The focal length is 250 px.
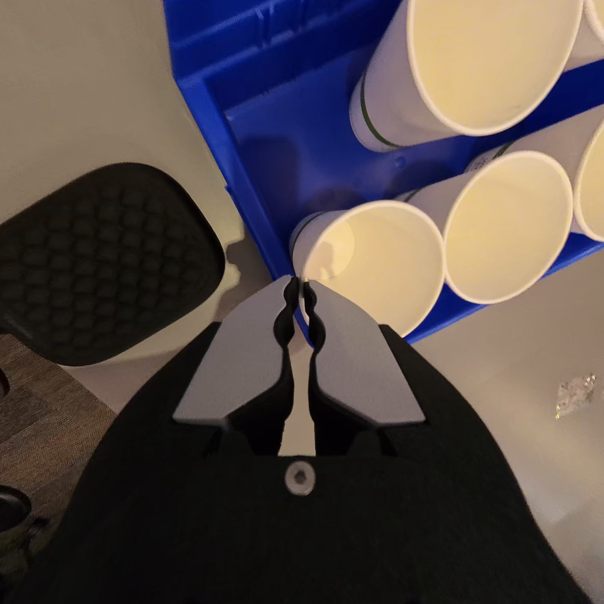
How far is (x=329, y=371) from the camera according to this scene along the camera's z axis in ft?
0.248

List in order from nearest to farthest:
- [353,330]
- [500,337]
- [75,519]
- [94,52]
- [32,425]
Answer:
[75,519] < [353,330] < [94,52] < [500,337] < [32,425]

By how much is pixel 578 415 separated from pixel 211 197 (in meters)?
0.721

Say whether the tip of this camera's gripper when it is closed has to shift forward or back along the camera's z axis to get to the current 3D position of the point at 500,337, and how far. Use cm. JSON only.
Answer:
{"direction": "forward", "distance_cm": 19.1}

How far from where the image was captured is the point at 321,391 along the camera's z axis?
7.0 cm

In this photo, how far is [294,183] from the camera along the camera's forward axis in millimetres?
223

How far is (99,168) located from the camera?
18.3 centimetres

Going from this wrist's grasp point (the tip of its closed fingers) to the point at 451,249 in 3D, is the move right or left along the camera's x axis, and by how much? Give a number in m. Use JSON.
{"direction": "right", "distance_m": 0.094}

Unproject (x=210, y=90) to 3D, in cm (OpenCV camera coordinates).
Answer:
(-5.9, -13.6, 16.3)

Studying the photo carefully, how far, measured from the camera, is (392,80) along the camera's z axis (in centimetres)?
13.7

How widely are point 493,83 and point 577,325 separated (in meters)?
0.453

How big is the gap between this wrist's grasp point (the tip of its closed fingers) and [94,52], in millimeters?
219

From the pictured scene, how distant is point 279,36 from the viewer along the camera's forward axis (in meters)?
0.149

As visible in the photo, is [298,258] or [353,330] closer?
[353,330]

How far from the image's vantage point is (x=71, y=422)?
1.009 m

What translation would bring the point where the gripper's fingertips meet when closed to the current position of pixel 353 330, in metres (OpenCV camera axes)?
(0.019, 0.020, -0.051)

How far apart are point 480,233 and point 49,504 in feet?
5.910

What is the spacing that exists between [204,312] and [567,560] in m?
1.153

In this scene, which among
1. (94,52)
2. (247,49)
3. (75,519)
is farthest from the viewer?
(94,52)

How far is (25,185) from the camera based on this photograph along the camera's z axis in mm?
191

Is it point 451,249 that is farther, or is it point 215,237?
point 215,237

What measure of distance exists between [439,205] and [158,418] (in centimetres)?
16.8

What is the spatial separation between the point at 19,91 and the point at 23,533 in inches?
72.20

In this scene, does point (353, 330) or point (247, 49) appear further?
point (247, 49)

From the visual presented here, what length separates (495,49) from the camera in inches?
4.91

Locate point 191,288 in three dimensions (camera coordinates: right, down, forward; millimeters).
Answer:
(-96, -12, 221)

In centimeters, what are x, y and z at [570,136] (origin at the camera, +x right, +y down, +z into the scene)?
(16.5, -10.2, 15.6)
